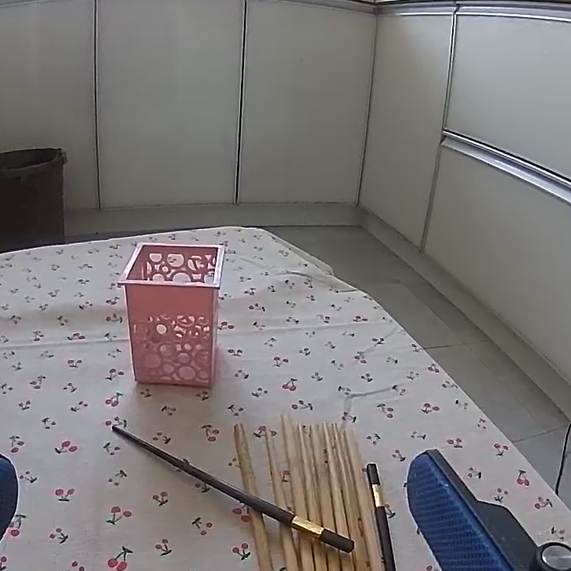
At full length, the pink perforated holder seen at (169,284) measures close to 4.8 inches.
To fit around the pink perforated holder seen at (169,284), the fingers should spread 2.7 inches.
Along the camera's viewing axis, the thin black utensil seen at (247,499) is 11.9 inches out.
